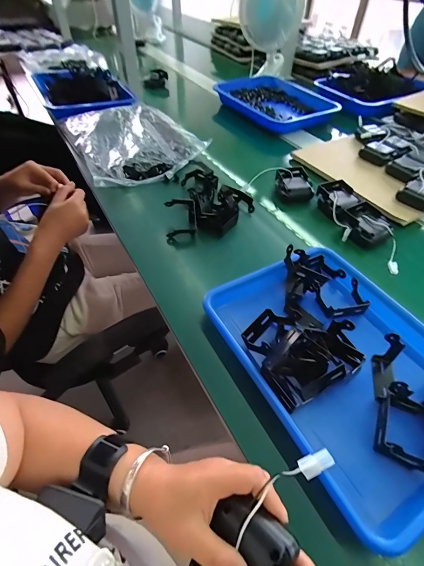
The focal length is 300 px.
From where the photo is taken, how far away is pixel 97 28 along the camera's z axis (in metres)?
1.889

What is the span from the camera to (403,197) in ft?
2.057

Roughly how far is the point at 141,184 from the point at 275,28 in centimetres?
80.3

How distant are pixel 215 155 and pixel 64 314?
90.2cm

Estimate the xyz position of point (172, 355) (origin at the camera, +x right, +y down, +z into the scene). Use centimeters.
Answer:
(-16.0, 29.3, 123.3)

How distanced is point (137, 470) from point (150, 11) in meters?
2.006

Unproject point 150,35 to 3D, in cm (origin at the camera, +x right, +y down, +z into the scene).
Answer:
(-32.8, -131.6, 160.7)

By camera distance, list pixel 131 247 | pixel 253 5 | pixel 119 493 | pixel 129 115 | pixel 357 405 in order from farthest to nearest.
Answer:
1. pixel 253 5
2. pixel 129 115
3. pixel 131 247
4. pixel 357 405
5. pixel 119 493

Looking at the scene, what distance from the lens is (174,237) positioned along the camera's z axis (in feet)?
1.845

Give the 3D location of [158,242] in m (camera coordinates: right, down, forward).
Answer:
(-0.121, -0.091, 0.678)

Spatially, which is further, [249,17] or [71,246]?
[249,17]

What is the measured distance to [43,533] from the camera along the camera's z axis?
0.215 m

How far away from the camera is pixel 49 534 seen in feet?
0.716

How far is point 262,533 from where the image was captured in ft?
0.764

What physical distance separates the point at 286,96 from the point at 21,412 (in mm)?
1160

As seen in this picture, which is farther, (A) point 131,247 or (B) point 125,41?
(B) point 125,41

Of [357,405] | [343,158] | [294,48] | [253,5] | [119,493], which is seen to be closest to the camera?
[119,493]

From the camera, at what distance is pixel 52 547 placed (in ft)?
0.684

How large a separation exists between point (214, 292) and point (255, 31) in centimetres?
113.5

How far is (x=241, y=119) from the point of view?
1.125m

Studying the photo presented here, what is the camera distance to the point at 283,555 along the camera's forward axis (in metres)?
0.228

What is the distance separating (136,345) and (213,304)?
0.347 m

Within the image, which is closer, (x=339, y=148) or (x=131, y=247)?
(x=131, y=247)
